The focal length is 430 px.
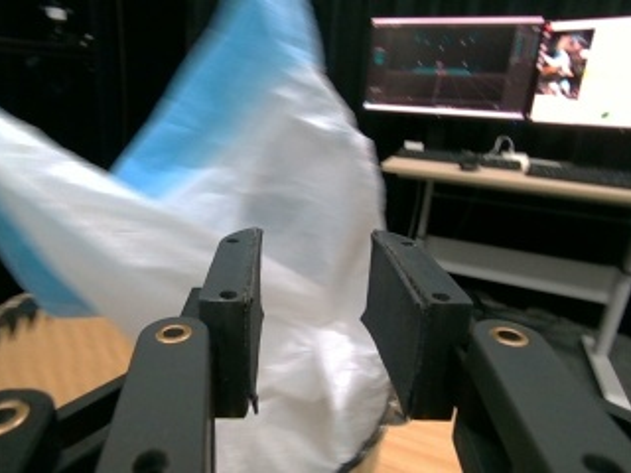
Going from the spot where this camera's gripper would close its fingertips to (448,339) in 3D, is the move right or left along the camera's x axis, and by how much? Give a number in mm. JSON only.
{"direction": "right", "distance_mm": 24}

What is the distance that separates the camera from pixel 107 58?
4.386 feet

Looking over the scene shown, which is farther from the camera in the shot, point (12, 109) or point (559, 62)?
point (559, 62)

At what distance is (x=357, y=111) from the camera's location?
204.8 centimetres

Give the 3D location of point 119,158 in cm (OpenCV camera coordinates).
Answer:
(-70.3, -27.9, 147.5)

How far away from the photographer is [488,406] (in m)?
0.064

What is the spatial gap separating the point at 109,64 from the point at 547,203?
5.532ft

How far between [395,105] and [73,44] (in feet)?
3.855

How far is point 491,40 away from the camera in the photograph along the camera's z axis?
1.586 m

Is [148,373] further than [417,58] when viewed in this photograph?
No

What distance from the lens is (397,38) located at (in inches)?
66.22

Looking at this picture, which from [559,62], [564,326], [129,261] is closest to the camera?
[129,261]

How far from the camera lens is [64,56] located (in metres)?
1.241

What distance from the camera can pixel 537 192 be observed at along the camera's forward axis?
1.349 m

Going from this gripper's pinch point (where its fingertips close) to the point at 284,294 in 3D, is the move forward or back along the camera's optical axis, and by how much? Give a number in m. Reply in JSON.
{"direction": "forward", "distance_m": 0.057}

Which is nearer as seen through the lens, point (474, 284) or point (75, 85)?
point (75, 85)

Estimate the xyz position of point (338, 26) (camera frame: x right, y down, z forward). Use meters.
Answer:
(0.101, -0.966, 1.980)

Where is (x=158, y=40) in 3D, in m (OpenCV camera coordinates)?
(-0.503, -0.630, 1.329)

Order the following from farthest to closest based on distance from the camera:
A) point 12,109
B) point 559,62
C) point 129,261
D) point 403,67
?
point 403,67 → point 559,62 → point 12,109 → point 129,261

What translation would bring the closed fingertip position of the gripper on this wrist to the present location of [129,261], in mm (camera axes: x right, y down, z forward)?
(-71, 1, 46)

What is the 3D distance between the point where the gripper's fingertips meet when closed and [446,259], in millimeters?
1830

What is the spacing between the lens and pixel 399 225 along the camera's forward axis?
6.739ft

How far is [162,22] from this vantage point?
130.9 cm

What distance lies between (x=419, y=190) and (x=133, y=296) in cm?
190.2

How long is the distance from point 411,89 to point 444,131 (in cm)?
24.3

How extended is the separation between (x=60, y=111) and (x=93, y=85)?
0.142 metres

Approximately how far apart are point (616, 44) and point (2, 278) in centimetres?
207.8
